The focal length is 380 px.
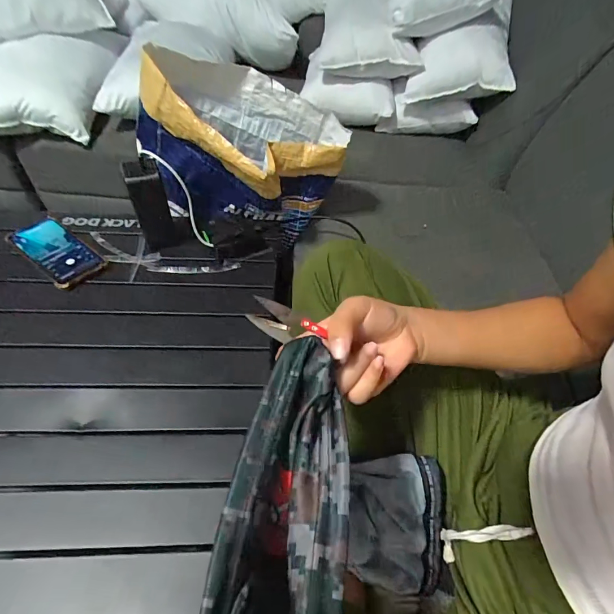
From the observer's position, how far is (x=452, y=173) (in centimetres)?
107.2

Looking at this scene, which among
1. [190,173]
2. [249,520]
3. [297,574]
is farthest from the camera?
[190,173]

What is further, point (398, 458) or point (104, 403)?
point (104, 403)

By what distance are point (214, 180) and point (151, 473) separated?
17.86 inches

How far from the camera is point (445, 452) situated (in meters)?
0.39

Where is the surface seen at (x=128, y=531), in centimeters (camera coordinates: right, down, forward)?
(-17.7, 22.3, 37.3)

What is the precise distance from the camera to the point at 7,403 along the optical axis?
0.45 meters

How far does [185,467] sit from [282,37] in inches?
47.23

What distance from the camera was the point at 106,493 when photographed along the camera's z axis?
15.39 inches

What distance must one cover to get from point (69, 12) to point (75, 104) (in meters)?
0.26

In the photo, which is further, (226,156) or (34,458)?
(226,156)

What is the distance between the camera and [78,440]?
428 mm

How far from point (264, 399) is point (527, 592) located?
0.27m

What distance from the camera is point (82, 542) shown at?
1.189 ft

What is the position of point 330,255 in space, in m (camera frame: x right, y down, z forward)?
(0.028, -0.060, 0.446)

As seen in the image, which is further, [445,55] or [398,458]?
[445,55]

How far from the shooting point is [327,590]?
0.18 metres

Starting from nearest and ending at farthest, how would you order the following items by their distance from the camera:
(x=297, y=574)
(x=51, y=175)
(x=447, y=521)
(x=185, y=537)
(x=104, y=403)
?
1. (x=297, y=574)
2. (x=185, y=537)
3. (x=447, y=521)
4. (x=104, y=403)
5. (x=51, y=175)

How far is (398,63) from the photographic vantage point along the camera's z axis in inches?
36.18

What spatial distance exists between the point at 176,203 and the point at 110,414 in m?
0.39

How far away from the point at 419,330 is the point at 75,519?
1.256 feet

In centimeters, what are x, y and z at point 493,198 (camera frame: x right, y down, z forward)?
(46.5, -26.9, 92.5)

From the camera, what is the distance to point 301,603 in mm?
178
